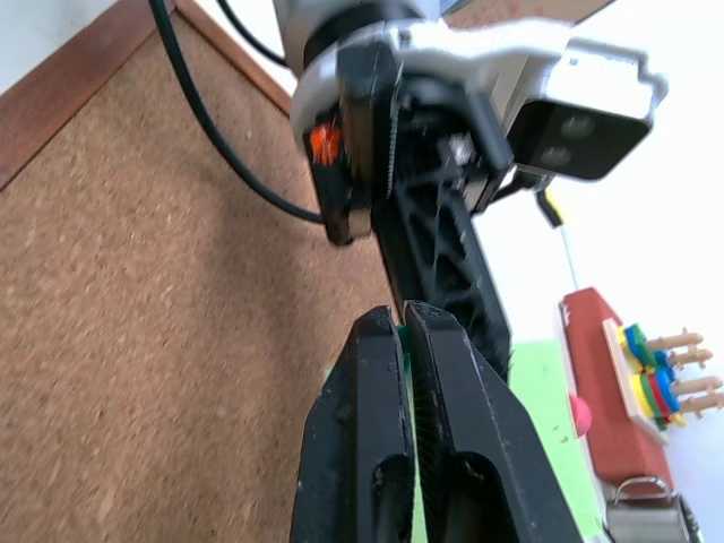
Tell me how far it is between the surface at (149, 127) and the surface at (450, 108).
Straight line: 126 millimeters.

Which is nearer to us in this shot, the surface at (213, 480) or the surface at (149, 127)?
The surface at (213, 480) is in front.

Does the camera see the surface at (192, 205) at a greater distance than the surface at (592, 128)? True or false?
True

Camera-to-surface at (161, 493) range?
It's 135 millimeters away.

